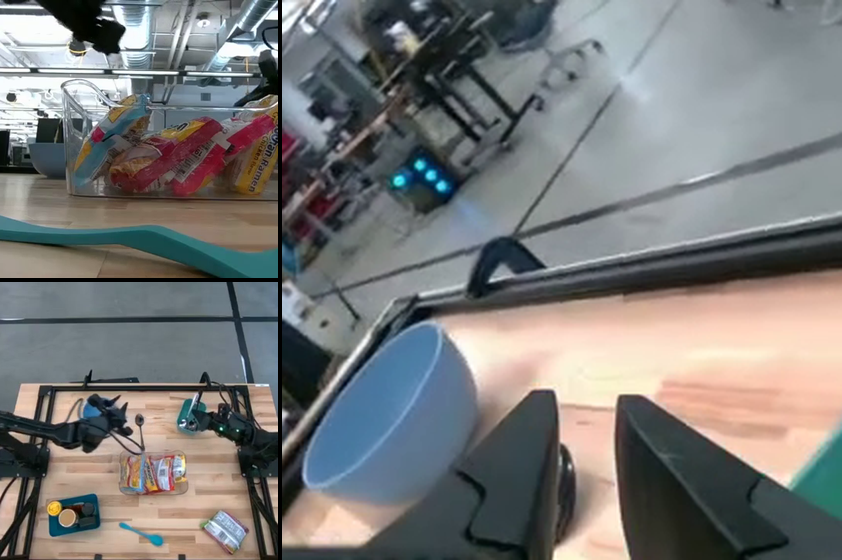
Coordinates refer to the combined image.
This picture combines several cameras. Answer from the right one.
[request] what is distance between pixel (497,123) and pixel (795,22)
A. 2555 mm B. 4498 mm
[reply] A
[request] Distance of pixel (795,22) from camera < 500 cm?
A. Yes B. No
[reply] A
